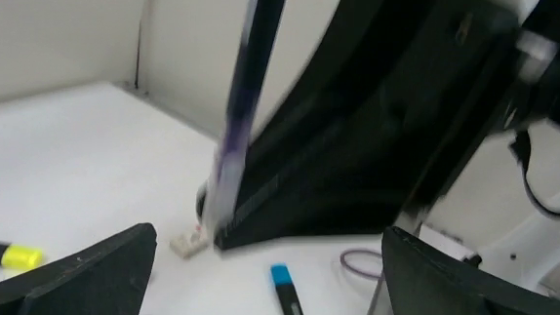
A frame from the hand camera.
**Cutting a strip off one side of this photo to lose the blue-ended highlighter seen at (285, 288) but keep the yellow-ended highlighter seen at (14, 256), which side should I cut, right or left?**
Right

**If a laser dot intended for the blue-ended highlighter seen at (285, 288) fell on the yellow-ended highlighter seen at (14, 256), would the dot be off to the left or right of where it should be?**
Left

